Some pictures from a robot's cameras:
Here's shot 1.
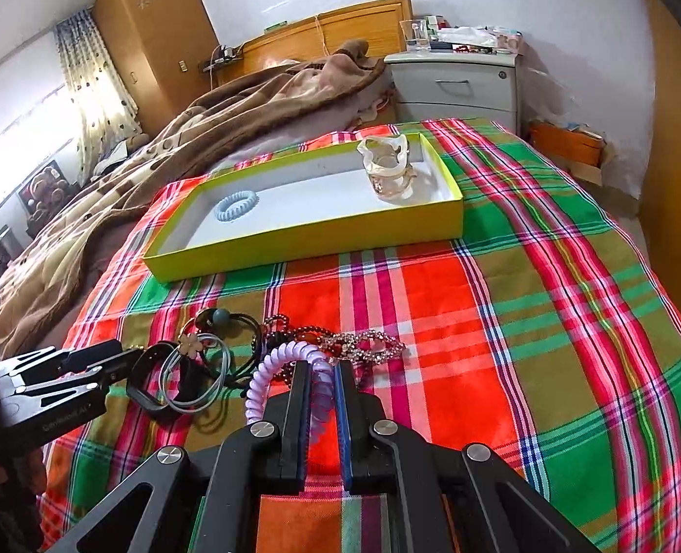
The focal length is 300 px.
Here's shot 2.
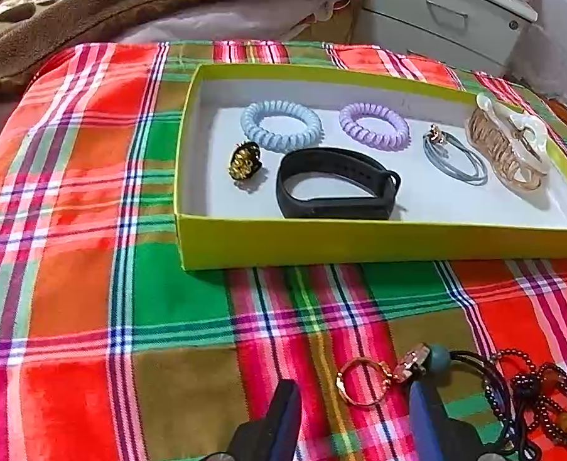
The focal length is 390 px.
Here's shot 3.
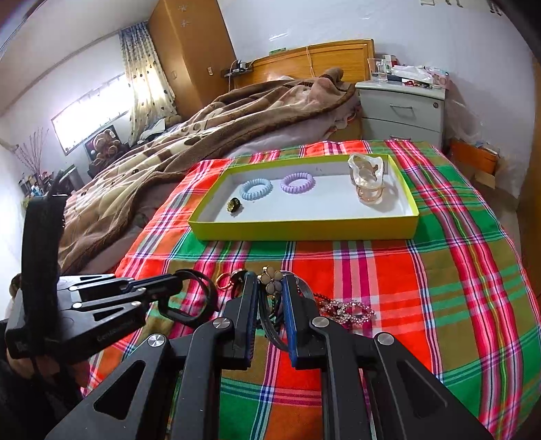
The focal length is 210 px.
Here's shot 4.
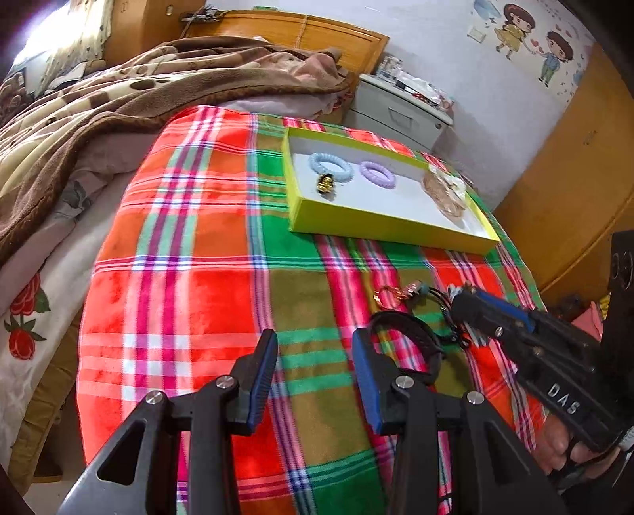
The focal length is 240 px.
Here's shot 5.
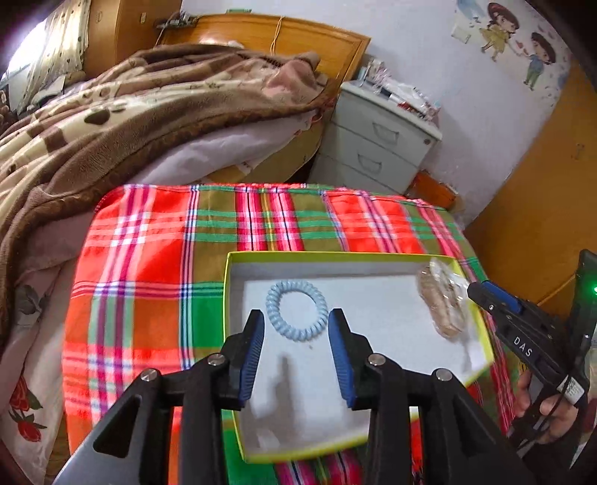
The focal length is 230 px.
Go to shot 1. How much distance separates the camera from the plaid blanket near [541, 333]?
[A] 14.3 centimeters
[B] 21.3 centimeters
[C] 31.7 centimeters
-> A
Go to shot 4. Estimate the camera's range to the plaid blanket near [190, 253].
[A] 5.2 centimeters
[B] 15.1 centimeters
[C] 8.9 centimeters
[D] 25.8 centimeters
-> B
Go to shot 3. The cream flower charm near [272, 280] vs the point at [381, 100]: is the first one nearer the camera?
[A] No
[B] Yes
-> B
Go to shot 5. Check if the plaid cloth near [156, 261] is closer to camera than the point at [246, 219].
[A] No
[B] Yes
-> B
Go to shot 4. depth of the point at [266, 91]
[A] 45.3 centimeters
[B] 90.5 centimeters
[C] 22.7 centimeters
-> A
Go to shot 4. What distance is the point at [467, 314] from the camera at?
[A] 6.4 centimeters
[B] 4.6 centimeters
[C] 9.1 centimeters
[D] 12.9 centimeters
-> D
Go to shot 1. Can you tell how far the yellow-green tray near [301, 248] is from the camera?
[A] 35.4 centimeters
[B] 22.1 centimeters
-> B
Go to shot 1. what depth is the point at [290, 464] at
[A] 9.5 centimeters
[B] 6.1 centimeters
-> B
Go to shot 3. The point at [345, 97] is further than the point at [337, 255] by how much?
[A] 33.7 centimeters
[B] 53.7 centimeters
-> B
